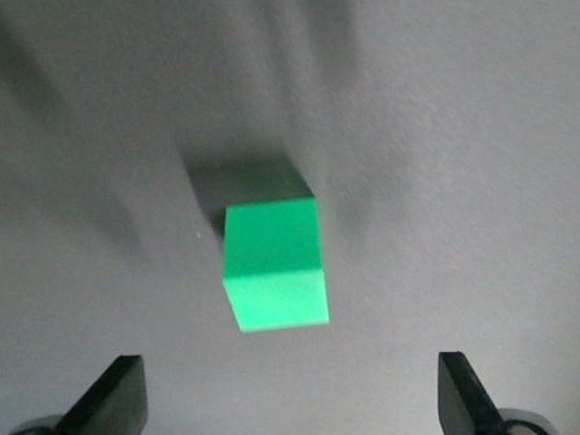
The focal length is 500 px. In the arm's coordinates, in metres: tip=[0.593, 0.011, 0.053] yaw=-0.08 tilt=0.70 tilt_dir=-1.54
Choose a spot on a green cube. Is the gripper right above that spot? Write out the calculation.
Green cube: pixel (276, 266)
Spot straight below the gripper: (288, 307)
Error right in the image ≈ -0.003 m
Error up in the image ≈ 0.020 m
Image right, in the arm's axes = (cos(yaw), sin(yaw)) = (cos(-0.08), sin(-0.08)) = (0.997, -0.080)
Image up, in the arm's axes = (-sin(yaw), cos(yaw)) = (0.080, 0.997)
Move = error right × image right + error up × image up = -0.003 × (0.997, -0.080) + 0.020 × (0.080, 0.997) = (-0.001, 0.020) m
New position = tip + move = (0.593, 0.011) + (-0.001, 0.020) = (0.592, 0.031) m
Distance to move = √((-0.001)² + 0.020²) = 0.02002 m
Lined up (within 0.02 m)? 0.02002 ≥ 0.02, so no
